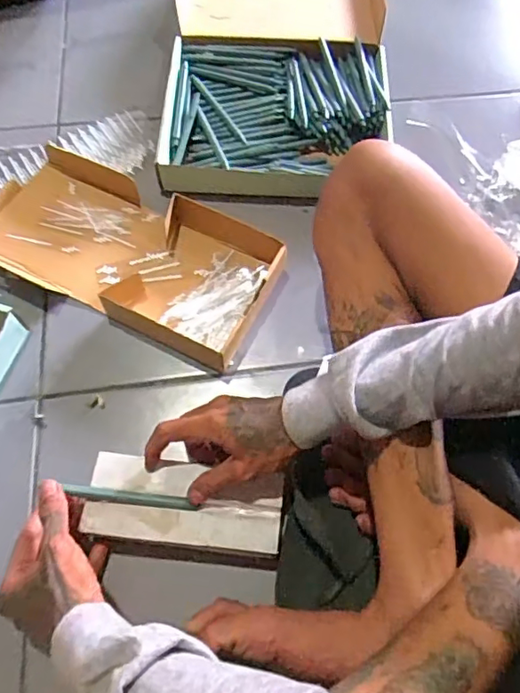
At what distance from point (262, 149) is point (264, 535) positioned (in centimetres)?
47.7

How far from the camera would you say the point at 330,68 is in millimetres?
726

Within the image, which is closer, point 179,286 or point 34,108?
point 179,286

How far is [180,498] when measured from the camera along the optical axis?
0.524 metres

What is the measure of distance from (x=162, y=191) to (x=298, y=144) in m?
0.193

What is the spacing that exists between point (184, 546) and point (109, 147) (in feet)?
1.695

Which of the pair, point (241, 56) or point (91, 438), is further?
point (241, 56)

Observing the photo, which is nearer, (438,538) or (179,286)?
(438,538)

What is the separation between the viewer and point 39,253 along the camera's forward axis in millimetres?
664

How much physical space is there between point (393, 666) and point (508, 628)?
8.6cm

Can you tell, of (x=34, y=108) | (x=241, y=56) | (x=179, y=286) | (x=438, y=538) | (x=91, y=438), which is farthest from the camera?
(x=34, y=108)

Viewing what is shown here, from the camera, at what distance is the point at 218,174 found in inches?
26.67

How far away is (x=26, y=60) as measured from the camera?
0.810 meters

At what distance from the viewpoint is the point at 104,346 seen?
0.627 meters

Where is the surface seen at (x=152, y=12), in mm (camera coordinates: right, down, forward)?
(-181, -566, 876)

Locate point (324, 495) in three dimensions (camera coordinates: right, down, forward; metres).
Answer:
(0.064, 0.141, 0.545)

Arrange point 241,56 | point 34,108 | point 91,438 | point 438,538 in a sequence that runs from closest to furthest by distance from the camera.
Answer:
point 438,538
point 91,438
point 241,56
point 34,108

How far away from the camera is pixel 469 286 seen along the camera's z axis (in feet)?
1.626

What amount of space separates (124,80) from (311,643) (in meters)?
0.813

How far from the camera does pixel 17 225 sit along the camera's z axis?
675 mm

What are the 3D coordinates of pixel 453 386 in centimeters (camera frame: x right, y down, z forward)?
(15.1, 2.8, 42.3)

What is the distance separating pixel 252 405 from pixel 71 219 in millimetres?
367

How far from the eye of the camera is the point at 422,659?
0.373 metres
